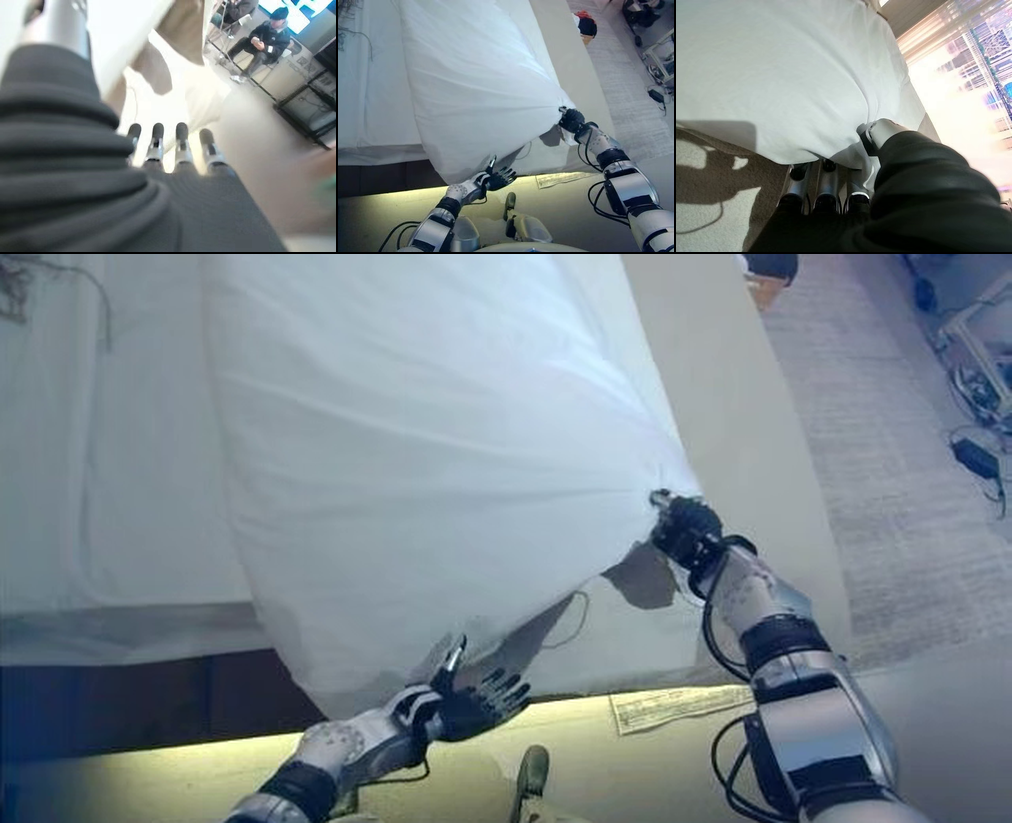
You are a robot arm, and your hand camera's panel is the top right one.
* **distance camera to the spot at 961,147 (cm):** 172.2
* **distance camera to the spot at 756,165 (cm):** 30.4
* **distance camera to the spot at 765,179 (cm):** 30.7
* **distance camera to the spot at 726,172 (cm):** 27.8
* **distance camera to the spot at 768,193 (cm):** 30.4
